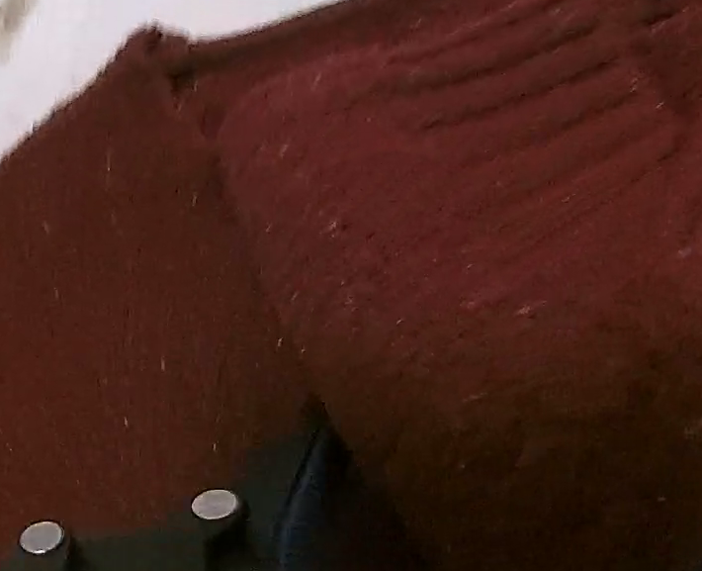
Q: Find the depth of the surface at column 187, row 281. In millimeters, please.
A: 155 mm.
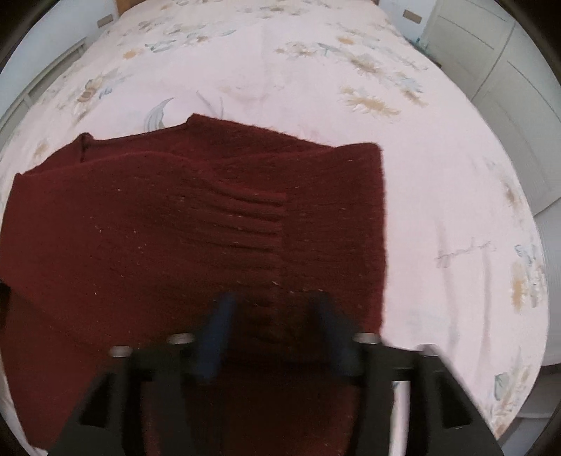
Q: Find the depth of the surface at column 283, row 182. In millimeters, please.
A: 157 mm.
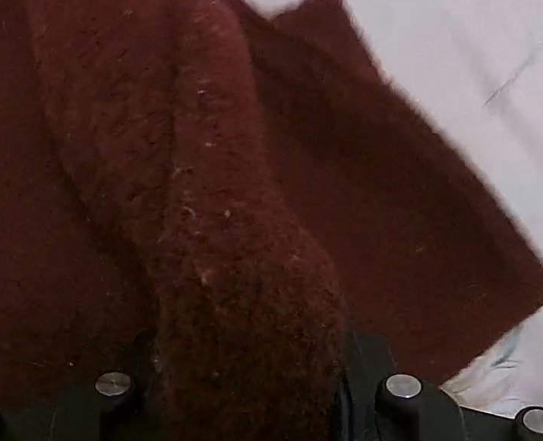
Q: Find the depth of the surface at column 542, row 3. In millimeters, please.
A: 285 mm.
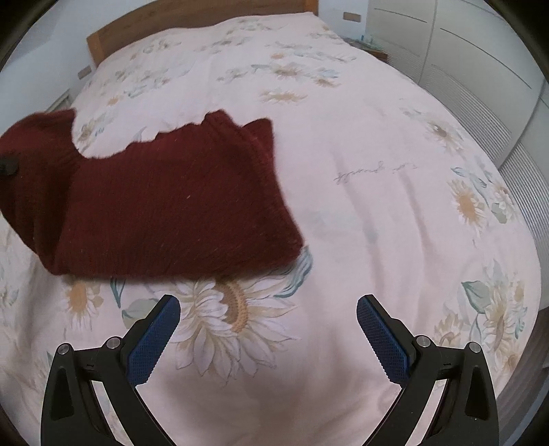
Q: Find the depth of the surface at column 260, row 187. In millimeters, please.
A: 205 mm.
